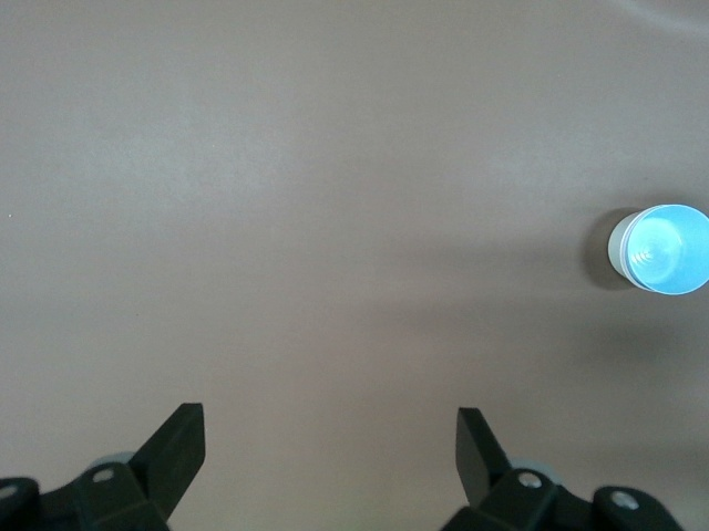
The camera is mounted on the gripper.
<question>Camera-to-point (287, 269) range? (Unit: inches) Round it. Leave out the unit.</question>
<answer>24</answer>
<question>what is distance of point (296, 224) to the camera
(Unit: inches) Round it. Leave out the unit.</question>
<answer>23</answer>
<question>64 in: is point (617, 476) farther than that from the camera? Answer yes or no.</question>
<answer>No</answer>
